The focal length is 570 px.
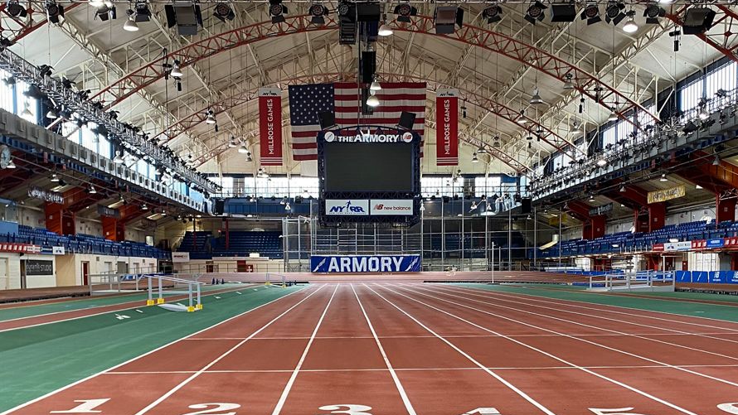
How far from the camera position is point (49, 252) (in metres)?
37.1

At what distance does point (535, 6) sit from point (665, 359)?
1121cm

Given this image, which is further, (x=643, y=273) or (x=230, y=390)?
(x=643, y=273)

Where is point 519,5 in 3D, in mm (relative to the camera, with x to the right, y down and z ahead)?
(8417, -11282, 32162)

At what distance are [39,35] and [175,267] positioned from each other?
3657cm

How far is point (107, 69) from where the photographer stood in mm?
33548

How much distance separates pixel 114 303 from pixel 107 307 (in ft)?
7.53

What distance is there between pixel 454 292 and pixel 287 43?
74.5 ft

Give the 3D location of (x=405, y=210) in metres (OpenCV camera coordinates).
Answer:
(1.91, 0.18, 29.56)

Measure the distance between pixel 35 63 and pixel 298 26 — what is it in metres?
14.3

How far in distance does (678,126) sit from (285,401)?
3152 cm

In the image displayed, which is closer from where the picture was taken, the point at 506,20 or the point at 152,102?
the point at 506,20

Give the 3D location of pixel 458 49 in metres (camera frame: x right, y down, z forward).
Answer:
(6.46, -11.33, 41.28)

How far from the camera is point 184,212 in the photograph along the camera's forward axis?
57.7m

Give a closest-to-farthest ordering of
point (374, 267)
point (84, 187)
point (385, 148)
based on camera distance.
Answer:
1. point (385, 148)
2. point (84, 187)
3. point (374, 267)

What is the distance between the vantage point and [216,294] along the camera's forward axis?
1124 inches

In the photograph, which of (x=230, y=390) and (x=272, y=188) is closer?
(x=230, y=390)

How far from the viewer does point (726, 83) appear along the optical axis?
31.9 m

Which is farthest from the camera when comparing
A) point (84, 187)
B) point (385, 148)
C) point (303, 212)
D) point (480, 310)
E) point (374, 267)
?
point (303, 212)

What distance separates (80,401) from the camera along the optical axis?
668 centimetres

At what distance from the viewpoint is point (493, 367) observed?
8.71 metres

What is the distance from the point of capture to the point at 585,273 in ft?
163

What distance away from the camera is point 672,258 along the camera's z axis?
43545 millimetres
